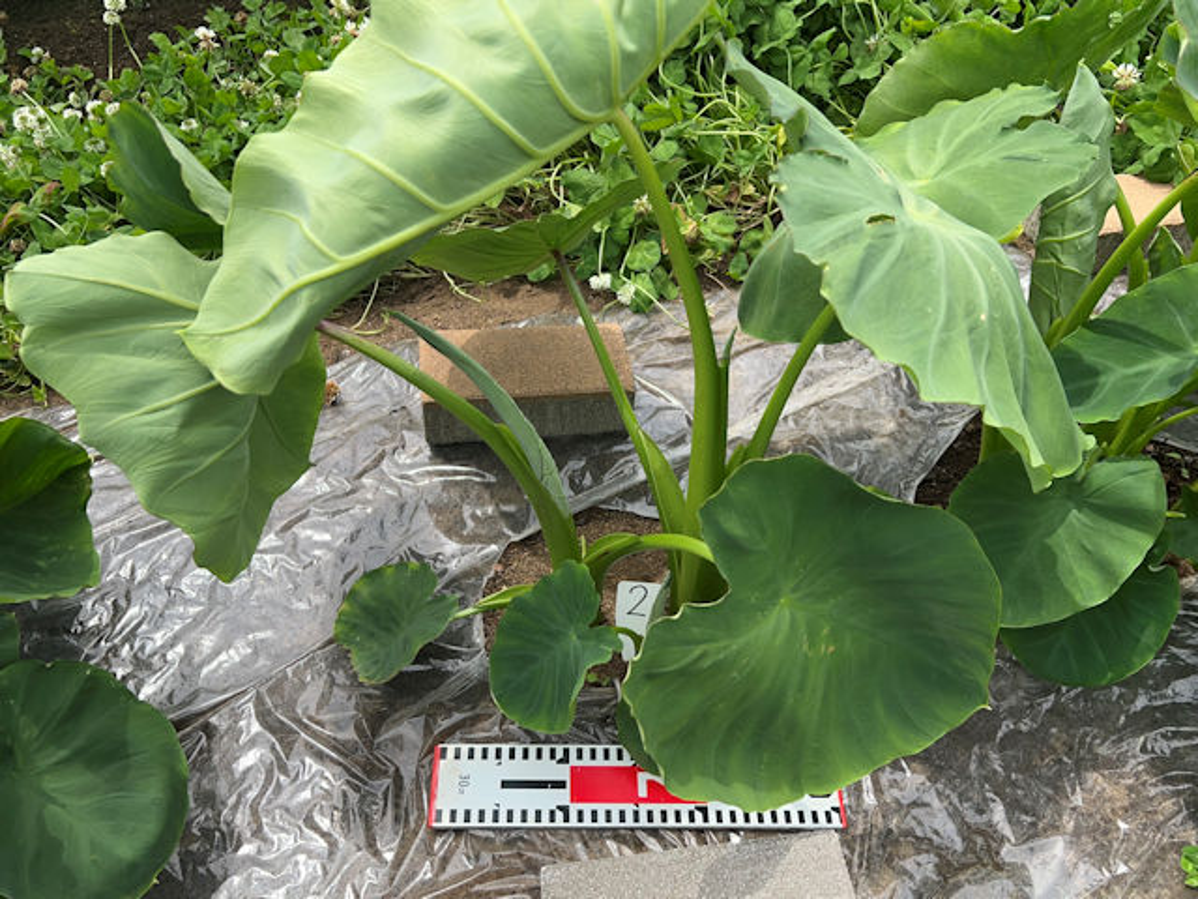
Question: Need depth of the black and white graduated ruler located at 586,793 from the camera. I need it in centimeters. Roughly is fine. Spell it out.
Answer: One hundred twelve centimetres.

Question: camera to the concrete block located at 532,379 longer than camera to the green leaf underside located at 929,291?
Answer: Yes.

Question: Determine whether the white label sign located at 637,609 is positioned at a distance of less than 60 centimetres from the camera.
Answer: No.

Question: Which is more close to camera, the point at 349,519 or the point at 730,525?
Answer: The point at 730,525.

Question: Tell me if the point at 30,130 is beyond 100 centimetres from the camera.
Answer: Yes.

Question: Give me the direct distance from the green leaf underside located at 929,291 to the point at 730,525. I need it in centimeters. Roughly is fine. Spell it out.
Answer: Nineteen centimetres.

Question: The point at 897,635 — depth (centimeters)? Roughly is fine. Spell it out.
Answer: Ninety-five centimetres.

